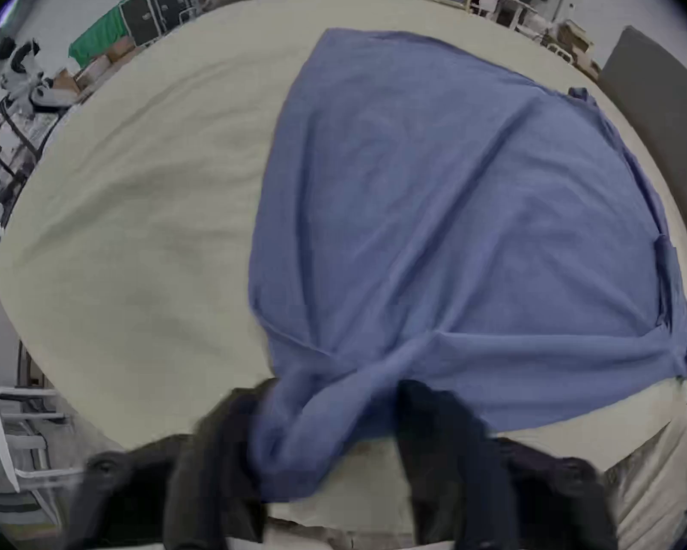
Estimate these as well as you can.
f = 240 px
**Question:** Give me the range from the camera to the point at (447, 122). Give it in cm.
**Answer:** 18.7

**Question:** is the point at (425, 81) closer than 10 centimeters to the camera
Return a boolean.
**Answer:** false

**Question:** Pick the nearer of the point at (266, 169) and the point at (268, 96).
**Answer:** point at (266, 169)

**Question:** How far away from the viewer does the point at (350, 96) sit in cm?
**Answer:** 19.6

